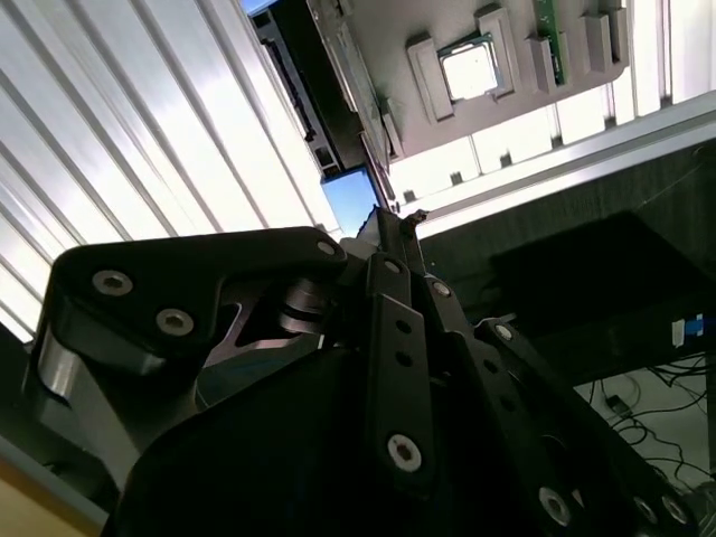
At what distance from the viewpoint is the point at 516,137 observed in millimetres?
332

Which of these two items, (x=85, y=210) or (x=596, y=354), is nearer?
(x=85, y=210)

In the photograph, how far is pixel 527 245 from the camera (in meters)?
1.31

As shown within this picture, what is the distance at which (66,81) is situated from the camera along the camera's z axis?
31.1cm

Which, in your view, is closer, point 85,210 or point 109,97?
point 109,97

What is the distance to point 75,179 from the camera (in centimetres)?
35.1

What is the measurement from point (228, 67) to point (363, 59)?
95 millimetres

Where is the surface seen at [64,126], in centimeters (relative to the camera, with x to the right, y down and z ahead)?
(-21.9, -10.4, 32.8)

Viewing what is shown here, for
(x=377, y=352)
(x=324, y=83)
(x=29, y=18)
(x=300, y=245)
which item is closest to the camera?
(x=377, y=352)

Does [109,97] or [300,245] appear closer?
[300,245]

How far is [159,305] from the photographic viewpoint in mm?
77

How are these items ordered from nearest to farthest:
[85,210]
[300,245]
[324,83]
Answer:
[300,245], [324,83], [85,210]

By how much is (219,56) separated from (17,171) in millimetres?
193

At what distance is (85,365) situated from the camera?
0.07 m

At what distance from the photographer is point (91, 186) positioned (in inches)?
13.94

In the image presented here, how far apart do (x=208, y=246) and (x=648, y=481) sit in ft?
0.32

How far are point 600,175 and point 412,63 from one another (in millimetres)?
178

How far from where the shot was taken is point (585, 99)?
0.32 m

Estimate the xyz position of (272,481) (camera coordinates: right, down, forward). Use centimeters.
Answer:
(-1.2, 3.0, 6.1)

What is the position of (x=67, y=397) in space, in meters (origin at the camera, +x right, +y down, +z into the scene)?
(-0.052, 0.024, 0.079)

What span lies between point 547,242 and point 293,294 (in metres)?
1.31

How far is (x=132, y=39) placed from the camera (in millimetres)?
296

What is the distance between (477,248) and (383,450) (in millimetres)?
1309
